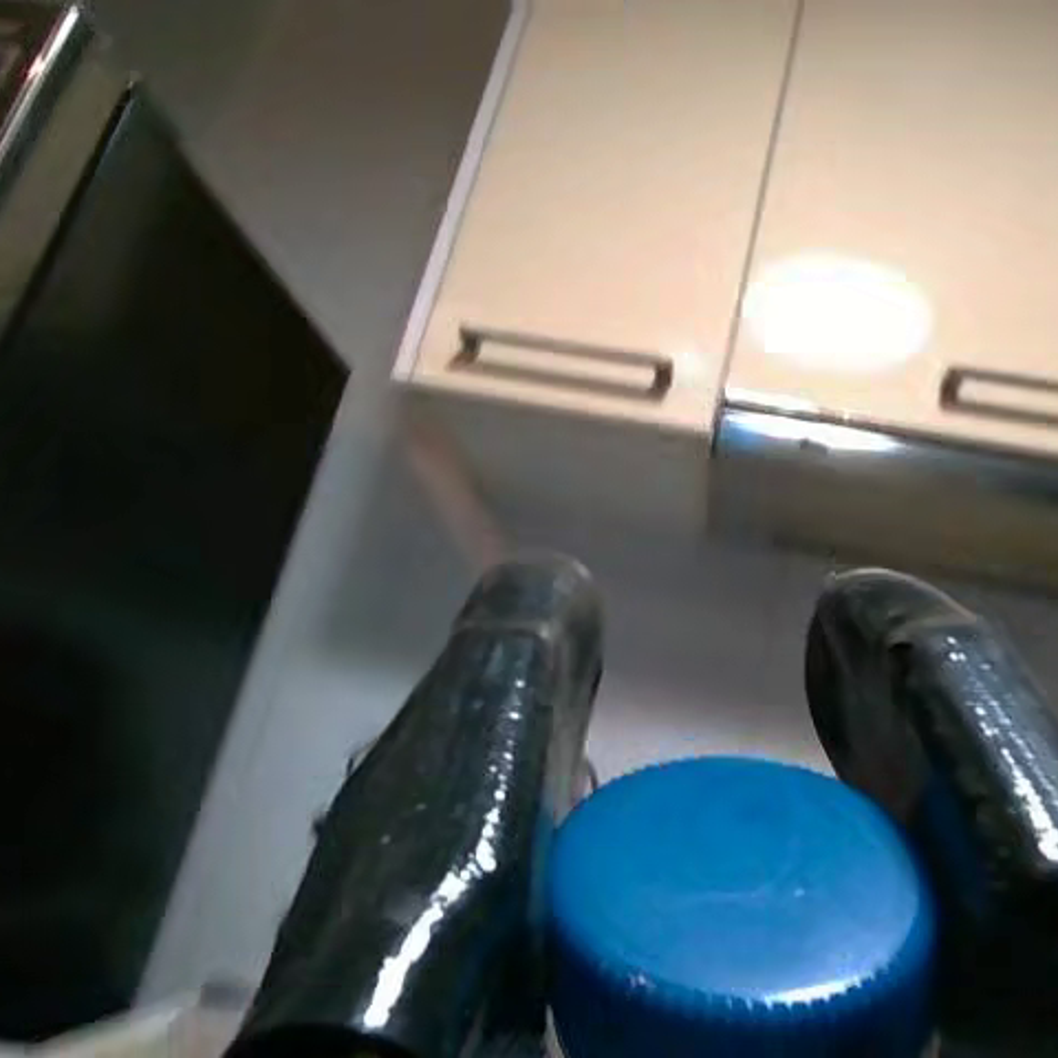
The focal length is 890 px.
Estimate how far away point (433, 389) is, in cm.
82.7
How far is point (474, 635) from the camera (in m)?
0.073
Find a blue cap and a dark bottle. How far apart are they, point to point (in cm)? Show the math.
Blue cap: at (743, 904), depth ≈ 6.0 cm
Dark bottle: at (519, 662), depth ≈ 7.0 cm
Difference in the image plane ≈ 2.2 cm
Depth difference = 7.0 − 6.0 = 1.0 cm
Distance = √(difference in the image plane² + depth difference²) = √(2.2² + 1.0²) = 2.4 cm
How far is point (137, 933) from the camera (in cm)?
88.5
